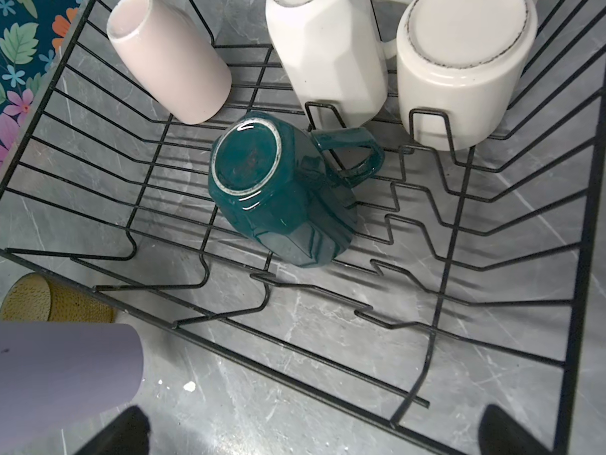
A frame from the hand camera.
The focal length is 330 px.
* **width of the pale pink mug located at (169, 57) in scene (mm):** 76
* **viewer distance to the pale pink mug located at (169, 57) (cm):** 31.1
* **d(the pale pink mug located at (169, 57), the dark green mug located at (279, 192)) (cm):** 20.9
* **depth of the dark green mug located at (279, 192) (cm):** 19.2
